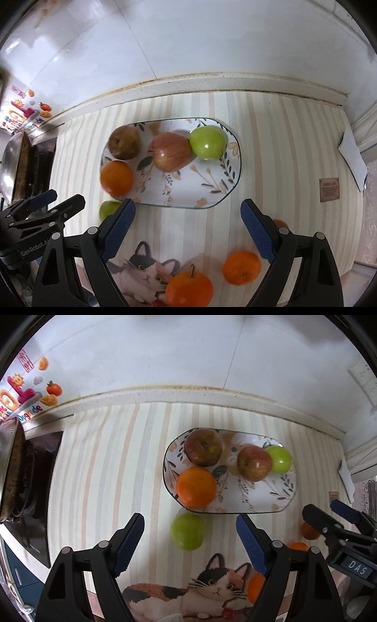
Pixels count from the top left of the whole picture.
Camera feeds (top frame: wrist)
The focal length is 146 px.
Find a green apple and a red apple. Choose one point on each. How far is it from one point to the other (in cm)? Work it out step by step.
Green apple: pixel (207, 142), depth ≈ 21.5 cm
Red apple: pixel (171, 151), depth ≈ 21.1 cm
Offset in the image plane ≈ 5.6 cm
Depth offset = 21.5 - 21.1 = 0.4 cm
Straight-line distance = √(offset in the image plane² + depth offset²) = √(5.6² + 0.4²) = 5.6 cm
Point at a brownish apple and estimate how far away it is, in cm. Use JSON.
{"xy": [124, 142], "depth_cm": 23.5}
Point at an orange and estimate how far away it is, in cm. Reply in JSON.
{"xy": [117, 177], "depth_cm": 22.6}
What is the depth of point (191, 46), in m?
0.205
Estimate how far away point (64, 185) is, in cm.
32.4
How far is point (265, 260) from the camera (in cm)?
19.0
